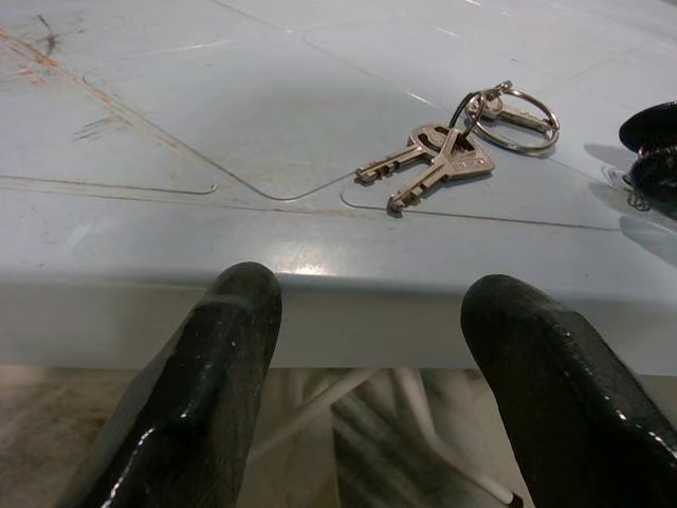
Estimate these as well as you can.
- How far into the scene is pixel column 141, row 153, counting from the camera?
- 0.139 meters
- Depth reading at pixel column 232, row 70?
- 0.191 meters
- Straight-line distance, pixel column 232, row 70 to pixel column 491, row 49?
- 0.179 meters
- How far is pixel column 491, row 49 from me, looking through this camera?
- 0.281 meters
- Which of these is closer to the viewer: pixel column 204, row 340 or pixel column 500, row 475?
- pixel column 204, row 340
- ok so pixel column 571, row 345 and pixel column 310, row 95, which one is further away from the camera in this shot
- pixel column 310, row 95
